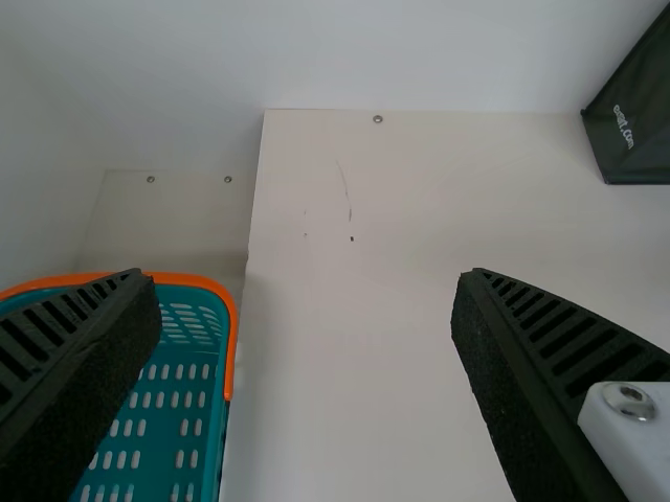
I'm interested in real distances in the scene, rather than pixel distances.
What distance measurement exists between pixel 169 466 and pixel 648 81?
73.9 cm

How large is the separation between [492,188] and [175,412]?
1.671ft

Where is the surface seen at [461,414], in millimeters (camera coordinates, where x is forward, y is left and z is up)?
(413, -128, -173)

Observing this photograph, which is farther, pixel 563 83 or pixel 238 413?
pixel 563 83

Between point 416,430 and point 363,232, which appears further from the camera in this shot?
point 363,232

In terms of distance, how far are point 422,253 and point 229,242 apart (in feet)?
1.082

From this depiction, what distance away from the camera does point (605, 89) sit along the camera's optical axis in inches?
22.20

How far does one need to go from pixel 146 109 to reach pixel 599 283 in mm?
667

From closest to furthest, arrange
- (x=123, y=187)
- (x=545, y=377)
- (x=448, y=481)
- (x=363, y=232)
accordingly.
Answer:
(x=545, y=377), (x=448, y=481), (x=363, y=232), (x=123, y=187)

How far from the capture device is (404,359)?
0.438 meters

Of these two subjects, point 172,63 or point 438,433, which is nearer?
point 438,433

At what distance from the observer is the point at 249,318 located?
456 mm

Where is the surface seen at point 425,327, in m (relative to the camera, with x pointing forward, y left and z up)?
(0.455, -0.101, -0.093)

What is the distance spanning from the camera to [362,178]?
0.551 m

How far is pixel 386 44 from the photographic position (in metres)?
0.519

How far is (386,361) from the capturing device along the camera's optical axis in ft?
1.434

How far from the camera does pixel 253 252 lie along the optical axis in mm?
496

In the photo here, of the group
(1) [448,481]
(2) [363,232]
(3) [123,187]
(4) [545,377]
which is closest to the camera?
(4) [545,377]

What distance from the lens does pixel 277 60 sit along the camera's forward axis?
0.540m

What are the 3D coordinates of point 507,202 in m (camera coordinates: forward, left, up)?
(0.537, -0.227, 0.056)

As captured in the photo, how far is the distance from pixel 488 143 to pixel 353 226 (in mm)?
241

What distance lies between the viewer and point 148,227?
0.684 m

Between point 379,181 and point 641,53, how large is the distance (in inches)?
14.09
